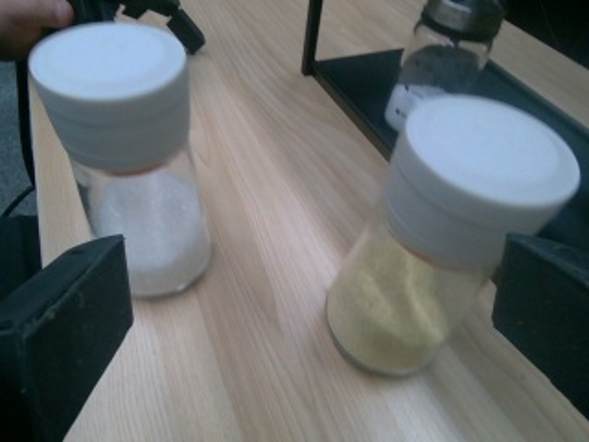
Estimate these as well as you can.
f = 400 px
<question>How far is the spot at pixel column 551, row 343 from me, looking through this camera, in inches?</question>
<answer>Somewhere near 3.2 inches.</answer>
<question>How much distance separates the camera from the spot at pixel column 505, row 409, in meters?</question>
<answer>That's 0.222 meters.</answer>
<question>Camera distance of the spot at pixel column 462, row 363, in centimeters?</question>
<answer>Estimated at 23.5 centimeters.</answer>
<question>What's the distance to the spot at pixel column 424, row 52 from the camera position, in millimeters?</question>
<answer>278 millimeters, roughly.</answer>
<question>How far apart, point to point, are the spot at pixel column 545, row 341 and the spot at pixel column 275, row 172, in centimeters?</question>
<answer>24.2 centimeters</answer>
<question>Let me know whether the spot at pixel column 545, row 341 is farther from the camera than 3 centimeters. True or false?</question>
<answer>true</answer>
